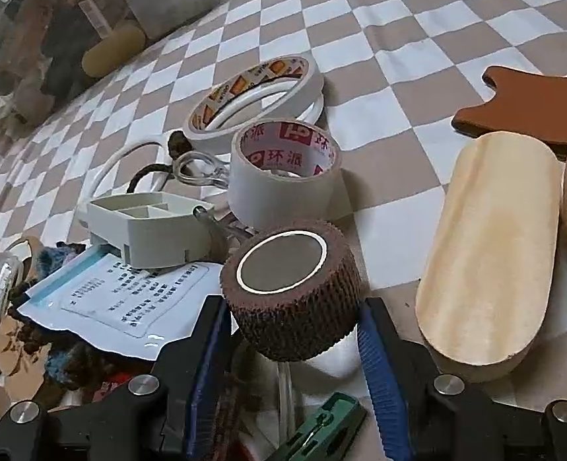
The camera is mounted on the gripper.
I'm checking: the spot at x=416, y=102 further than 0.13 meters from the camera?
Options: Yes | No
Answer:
Yes
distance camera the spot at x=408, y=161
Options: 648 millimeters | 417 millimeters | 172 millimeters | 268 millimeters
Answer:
172 millimeters
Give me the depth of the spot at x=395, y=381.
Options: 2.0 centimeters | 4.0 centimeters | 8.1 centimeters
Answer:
8.1 centimeters
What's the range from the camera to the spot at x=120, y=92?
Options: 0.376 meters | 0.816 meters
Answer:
0.376 meters
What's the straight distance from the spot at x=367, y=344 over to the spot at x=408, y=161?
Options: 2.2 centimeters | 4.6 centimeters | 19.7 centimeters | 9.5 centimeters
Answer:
9.5 centimeters
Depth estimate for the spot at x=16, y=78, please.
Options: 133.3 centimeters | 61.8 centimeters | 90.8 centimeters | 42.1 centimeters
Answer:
42.1 centimeters
